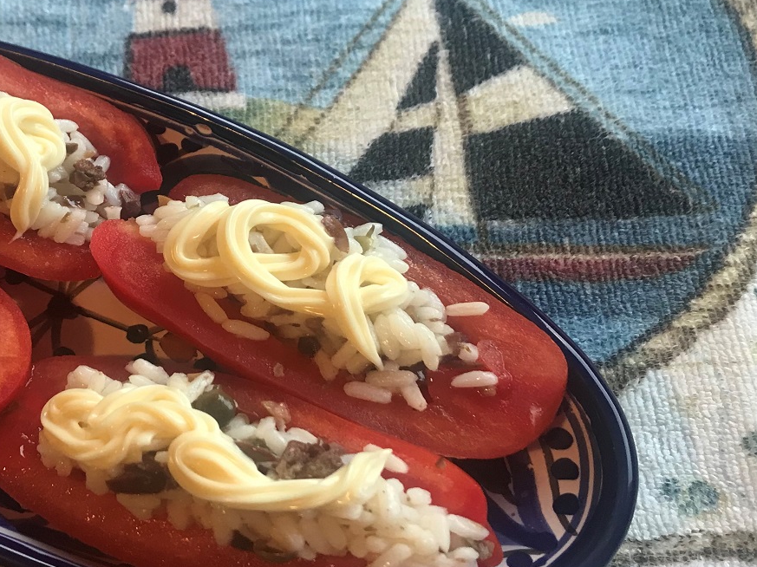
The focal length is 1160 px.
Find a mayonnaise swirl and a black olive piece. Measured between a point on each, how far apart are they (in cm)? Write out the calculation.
Mayonnaise swirl: at (188, 448), depth ≈ 19.3 cm
Black olive piece: at (308, 460), depth ≈ 19.7 cm
Gap across the image ≈ 2.0 cm
Depth gap = 19.7 − 19.3 = 0.4 cm
Distance = √(gap across the image² + depth gap²) = √(2.0² + 0.4²) = 2.0 cm
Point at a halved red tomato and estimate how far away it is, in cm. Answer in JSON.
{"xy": [198, 544], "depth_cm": 19.9}
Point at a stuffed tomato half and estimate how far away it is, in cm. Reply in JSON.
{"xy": [238, 491], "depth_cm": 18.9}
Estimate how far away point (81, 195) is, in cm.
22.2
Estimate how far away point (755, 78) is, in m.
0.255
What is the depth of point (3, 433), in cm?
21.1
